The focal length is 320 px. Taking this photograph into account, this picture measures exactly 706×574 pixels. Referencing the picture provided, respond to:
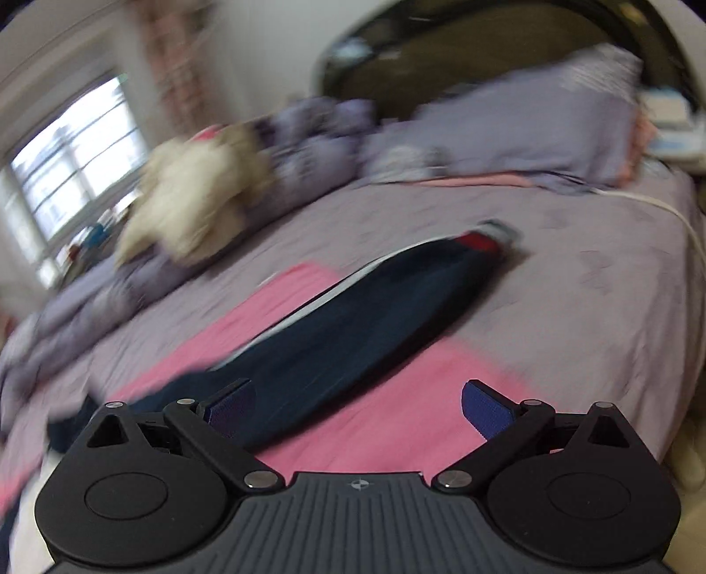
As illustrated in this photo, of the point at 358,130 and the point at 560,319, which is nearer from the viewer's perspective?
the point at 560,319

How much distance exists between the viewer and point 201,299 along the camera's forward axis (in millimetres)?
743

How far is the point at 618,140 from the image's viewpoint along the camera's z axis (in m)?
0.329

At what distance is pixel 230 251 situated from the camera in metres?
0.870

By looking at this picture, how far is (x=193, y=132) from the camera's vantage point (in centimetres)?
179.7

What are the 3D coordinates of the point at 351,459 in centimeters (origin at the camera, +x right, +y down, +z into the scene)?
(-0.6, 11.3, 22.4)

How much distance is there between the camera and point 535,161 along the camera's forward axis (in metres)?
0.430

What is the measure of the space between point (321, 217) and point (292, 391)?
609 mm

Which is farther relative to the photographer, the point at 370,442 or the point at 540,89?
the point at 540,89

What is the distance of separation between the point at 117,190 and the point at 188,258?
101.30 inches

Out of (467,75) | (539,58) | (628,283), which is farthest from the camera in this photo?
(467,75)

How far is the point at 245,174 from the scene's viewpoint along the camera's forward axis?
0.804 m

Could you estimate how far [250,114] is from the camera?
82.39 inches

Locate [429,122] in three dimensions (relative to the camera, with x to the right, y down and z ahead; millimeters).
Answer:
(170, -440, 710)

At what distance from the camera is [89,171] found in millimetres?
2154

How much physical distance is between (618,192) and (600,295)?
9.01 inches

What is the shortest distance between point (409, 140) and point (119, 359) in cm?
91.4
